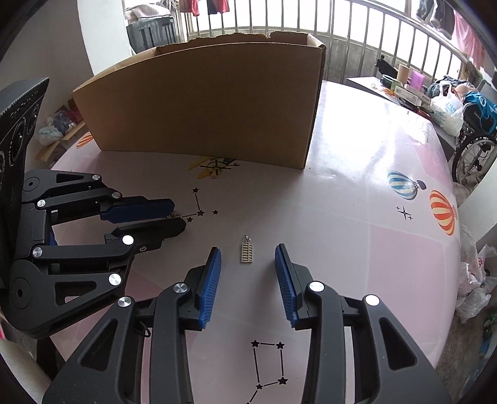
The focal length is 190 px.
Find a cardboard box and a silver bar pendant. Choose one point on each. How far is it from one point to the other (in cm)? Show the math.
Cardboard box: pixel (202, 109), depth ≈ 14.4 cm
Silver bar pendant: pixel (248, 252), depth ≈ 13.0 cm
Difference in the image plane ≈ 12.0 cm
Depth difference = 14.4 - 13.0 = 1.4 cm
Total distance = √(difference in the image plane² + depth difference²) = √(12.0² + 1.4²) = 12.1 cm
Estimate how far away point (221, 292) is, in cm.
11.5
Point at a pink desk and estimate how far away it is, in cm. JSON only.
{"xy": [357, 218], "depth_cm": 14.1}
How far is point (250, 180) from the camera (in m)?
0.171
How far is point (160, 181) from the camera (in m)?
0.179
